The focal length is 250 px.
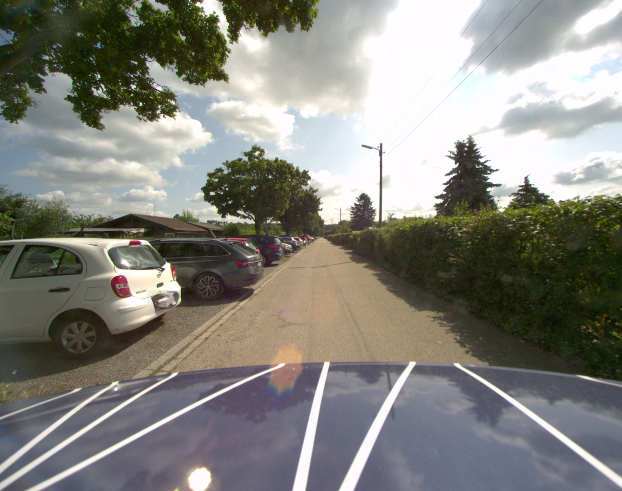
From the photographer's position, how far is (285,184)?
605 inches

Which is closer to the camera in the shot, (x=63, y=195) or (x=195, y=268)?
(x=195, y=268)

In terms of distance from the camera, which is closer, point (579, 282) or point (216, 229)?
point (579, 282)

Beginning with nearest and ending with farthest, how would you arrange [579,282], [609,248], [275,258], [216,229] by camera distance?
1. [609,248]
2. [579,282]
3. [275,258]
4. [216,229]

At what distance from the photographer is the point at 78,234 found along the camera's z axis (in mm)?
16514

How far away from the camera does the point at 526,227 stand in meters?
3.56

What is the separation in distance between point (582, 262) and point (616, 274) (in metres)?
0.34

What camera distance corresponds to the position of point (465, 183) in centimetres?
2741

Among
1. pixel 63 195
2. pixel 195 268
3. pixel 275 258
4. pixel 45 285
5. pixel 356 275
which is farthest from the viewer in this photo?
pixel 63 195

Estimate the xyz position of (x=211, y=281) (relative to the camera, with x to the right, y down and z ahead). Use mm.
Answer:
(-2294, 832, 6126)

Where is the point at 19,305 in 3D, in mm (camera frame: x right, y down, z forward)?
(-3510, 718, 3337)

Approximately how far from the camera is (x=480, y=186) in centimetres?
2647

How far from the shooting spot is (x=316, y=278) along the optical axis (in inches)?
389

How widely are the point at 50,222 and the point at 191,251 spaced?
536 inches

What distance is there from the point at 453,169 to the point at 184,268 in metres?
32.9

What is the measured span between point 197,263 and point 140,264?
65.4 inches

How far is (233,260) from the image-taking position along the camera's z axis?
6.38 metres

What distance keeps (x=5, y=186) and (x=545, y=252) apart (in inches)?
983

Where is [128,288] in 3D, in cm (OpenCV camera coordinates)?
(-250, 59, 370)

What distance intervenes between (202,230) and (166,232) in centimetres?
404

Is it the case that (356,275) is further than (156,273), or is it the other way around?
(356,275)

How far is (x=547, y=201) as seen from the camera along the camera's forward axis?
30.3m

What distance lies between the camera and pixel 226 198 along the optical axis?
1385 centimetres
